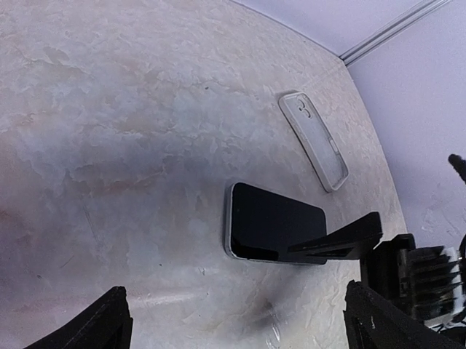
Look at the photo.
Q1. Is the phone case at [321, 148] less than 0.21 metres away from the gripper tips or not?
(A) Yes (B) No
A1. B

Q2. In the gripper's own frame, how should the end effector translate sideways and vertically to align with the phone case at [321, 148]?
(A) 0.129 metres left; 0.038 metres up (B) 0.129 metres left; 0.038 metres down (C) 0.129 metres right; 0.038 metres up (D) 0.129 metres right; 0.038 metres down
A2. D

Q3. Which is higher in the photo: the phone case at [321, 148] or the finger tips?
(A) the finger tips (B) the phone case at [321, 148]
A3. B

